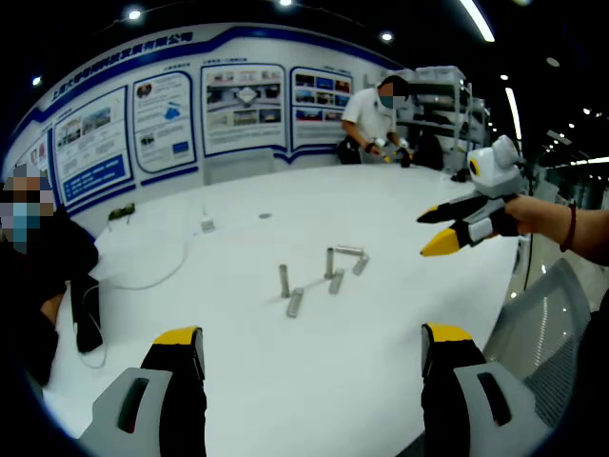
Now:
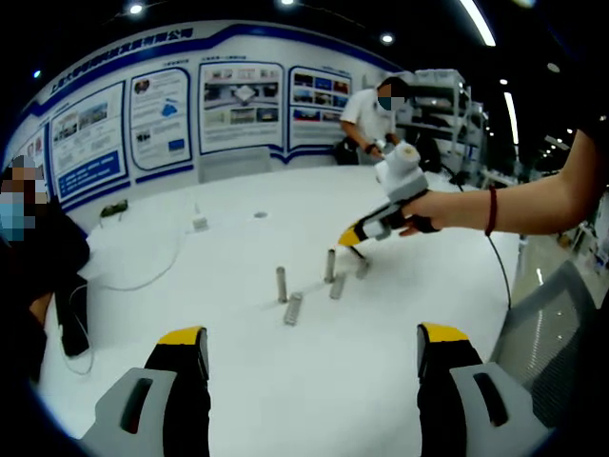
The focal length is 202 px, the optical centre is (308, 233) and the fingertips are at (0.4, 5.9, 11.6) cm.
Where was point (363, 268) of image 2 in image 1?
[361, 264]
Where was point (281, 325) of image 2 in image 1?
[283, 319]
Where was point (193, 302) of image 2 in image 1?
[201, 299]
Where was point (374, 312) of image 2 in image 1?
[371, 306]
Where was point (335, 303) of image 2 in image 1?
[334, 297]
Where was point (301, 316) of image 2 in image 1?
[302, 310]
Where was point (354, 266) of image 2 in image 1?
[352, 262]
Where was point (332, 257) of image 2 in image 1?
[331, 255]
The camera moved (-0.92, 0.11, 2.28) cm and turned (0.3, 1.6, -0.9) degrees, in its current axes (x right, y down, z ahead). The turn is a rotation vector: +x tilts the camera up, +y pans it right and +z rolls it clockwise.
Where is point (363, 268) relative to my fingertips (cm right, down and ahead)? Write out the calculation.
In image 1: (361, 264)
Lens distortion: small
Without the rotation = (361, 264) rotated by (-0.3, -1.6, 0.9) degrees = (355, 266)
Shift in x = 355 - 363 = -8 px, too small to triangulate
Depth: about 35.0 cm
Right of the camera: about 9.9 cm
Down from the camera: about 6.2 cm
From the fingertips = (right, down, depth) - fingertips = (9.9, 6.2, 35.0) - (0.4, 5.9, 11.6) = (9.5, 0.3, 23.4) cm
Would closing now pinch that exact spot? no
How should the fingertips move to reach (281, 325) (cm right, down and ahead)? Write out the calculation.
In image 1: (283, 319)
Lens distortion: small
Without the rotation = (283, 319) rotated by (-0.3, -1.6, 0.9) degrees = (276, 320)
Shift in x = 276 - 281 = -5 px, too small to triangulate
Depth: about 24.5 cm
Right of the camera: about -3.7 cm
Down from the camera: about 12.1 cm
From the fingertips = (right, down, depth) - fingertips = (-3.7, 12.1, 24.5) - (0.4, 5.9, 11.6) = (-4.1, 6.2, 12.9) cm
Would closing now pinch that exact spot? no
